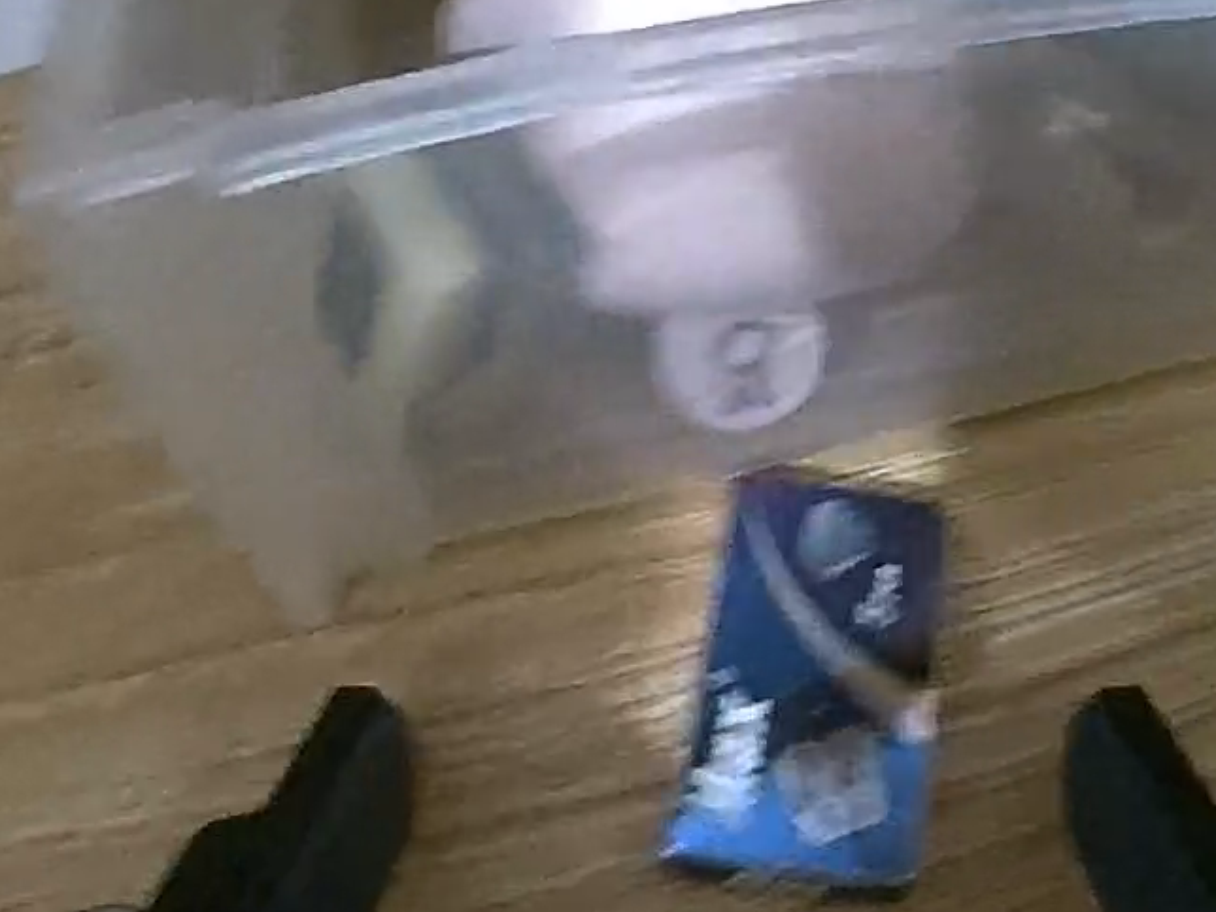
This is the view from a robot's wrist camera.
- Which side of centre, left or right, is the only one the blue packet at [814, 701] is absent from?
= left
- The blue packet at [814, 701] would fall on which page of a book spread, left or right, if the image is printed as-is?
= right
